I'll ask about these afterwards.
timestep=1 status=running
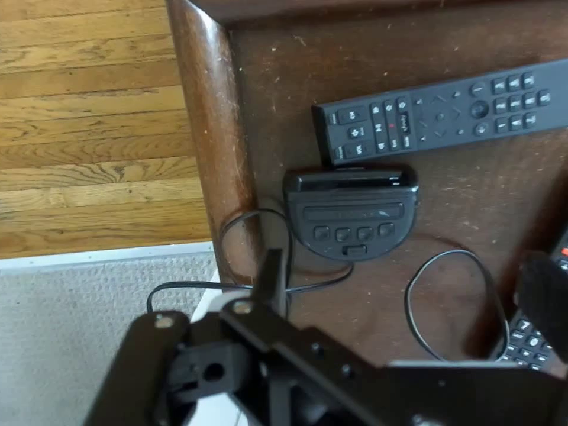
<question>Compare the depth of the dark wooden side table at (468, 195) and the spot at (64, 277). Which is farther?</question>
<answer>the spot at (64, 277)</answer>
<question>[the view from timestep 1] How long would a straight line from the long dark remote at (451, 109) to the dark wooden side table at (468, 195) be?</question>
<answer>3.1 inches</answer>
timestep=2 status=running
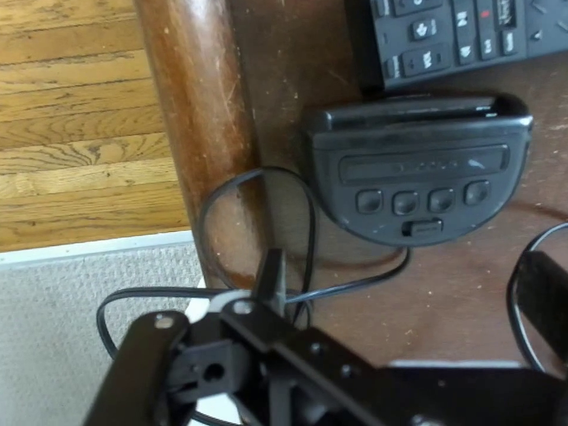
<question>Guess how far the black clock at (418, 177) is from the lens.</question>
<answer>7.1 inches</answer>
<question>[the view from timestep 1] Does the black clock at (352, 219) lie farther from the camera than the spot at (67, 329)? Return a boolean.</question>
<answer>false</answer>
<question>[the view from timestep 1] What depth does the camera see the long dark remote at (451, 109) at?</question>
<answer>11.4 inches</answer>
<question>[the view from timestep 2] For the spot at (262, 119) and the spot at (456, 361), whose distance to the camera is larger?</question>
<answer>the spot at (456, 361)</answer>
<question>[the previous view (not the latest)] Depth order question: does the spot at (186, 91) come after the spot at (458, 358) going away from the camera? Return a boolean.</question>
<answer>false</answer>
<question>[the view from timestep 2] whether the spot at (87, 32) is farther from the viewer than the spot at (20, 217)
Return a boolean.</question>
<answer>false</answer>
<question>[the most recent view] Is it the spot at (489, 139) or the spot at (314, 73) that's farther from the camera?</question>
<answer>the spot at (314, 73)</answer>
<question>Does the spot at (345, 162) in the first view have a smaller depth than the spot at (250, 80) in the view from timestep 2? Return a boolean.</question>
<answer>false</answer>
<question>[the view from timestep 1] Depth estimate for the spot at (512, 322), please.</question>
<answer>13.7 inches</answer>
